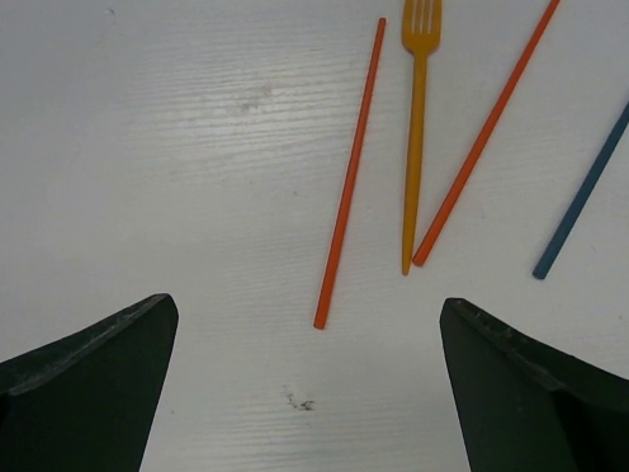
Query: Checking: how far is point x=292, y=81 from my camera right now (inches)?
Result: 11.8 inches
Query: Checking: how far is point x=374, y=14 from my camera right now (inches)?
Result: 11.6 inches
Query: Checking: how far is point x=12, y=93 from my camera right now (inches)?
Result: 12.3 inches
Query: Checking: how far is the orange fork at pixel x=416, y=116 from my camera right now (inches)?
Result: 11.4 inches
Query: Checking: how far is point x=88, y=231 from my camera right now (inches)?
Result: 12.2 inches
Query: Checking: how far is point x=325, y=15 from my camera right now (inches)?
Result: 11.7 inches
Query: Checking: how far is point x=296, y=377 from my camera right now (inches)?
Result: 11.9 inches
